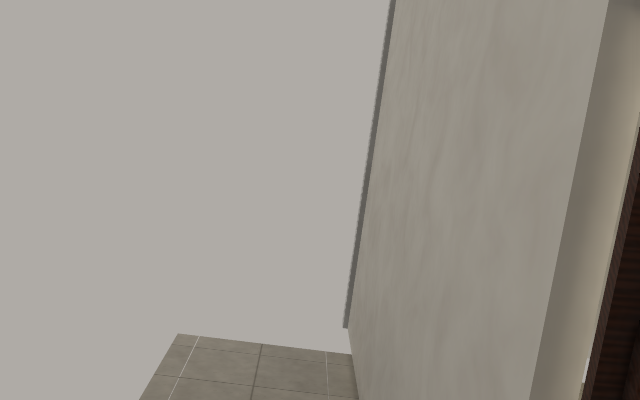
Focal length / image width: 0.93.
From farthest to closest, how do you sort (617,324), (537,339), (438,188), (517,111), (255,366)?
1. (255,366)
2. (438,188)
3. (517,111)
4. (537,339)
5. (617,324)

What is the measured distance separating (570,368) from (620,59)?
61.1 cm

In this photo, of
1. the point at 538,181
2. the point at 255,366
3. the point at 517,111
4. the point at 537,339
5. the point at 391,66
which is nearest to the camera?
the point at 537,339

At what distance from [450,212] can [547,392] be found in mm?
888

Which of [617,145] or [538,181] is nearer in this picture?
[617,145]

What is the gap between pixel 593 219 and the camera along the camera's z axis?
3.799ft

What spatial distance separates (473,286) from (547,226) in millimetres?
479

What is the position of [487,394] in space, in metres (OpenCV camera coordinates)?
(0.407, 0.473, 1.452)

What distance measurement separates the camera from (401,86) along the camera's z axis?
3.541 m

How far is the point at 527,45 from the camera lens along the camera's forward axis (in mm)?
1491

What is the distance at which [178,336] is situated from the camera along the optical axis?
416.0 cm

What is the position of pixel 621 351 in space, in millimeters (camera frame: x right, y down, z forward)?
(526, 264, 1041)

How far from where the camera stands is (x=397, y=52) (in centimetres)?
391.7

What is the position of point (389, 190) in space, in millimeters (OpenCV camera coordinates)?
(405, -55, 3479)

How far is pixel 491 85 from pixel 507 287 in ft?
2.103

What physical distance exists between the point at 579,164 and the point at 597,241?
0.157m

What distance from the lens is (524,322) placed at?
1286 mm

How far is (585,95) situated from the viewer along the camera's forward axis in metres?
1.138

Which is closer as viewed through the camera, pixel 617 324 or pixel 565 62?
pixel 617 324

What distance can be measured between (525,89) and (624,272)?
1.953 feet

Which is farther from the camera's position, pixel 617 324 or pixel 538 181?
pixel 538 181

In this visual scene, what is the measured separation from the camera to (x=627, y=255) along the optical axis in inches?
39.95

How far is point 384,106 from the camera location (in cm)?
423.5
